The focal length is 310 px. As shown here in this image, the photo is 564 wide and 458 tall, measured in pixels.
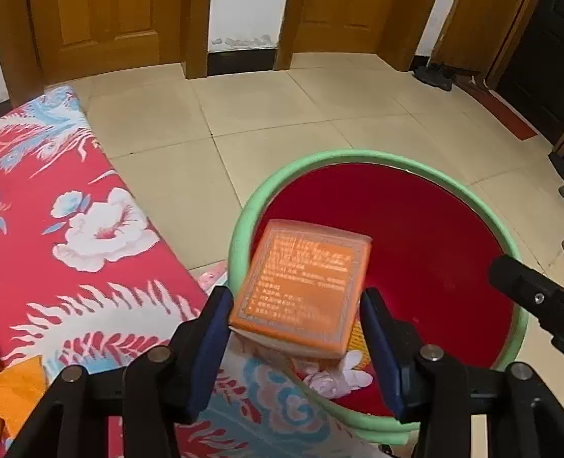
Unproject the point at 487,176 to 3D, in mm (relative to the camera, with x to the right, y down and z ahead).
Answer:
(967, -237, 1230)

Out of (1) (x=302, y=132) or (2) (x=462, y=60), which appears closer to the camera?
(1) (x=302, y=132)

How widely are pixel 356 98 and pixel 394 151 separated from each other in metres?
0.401

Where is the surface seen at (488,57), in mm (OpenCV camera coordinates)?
(1648, -1372, 1829)

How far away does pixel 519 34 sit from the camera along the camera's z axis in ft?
5.140

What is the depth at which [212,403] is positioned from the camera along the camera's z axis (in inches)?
5.01

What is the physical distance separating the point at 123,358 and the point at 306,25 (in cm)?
185.6

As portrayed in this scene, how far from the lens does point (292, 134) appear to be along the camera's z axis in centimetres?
116.5

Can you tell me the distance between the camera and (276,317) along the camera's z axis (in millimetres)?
107

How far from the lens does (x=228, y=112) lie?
1.197m

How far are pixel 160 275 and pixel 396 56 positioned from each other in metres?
2.114

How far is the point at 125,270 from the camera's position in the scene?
16.1cm

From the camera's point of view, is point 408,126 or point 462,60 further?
point 462,60

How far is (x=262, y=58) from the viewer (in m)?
1.383

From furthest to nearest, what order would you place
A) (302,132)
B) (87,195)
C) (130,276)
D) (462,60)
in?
1. (462,60)
2. (302,132)
3. (87,195)
4. (130,276)

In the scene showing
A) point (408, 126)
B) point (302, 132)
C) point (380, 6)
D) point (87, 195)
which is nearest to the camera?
point (87, 195)

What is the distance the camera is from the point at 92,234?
17.1cm

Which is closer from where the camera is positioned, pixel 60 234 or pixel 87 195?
pixel 60 234

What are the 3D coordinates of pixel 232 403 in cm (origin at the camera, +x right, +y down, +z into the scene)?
(-2.4, 8.2, 12.9)

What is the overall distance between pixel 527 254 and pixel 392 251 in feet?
3.406

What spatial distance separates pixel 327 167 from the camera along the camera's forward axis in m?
0.275

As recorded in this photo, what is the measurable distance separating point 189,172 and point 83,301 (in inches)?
34.78

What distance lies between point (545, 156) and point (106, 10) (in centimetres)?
275.2
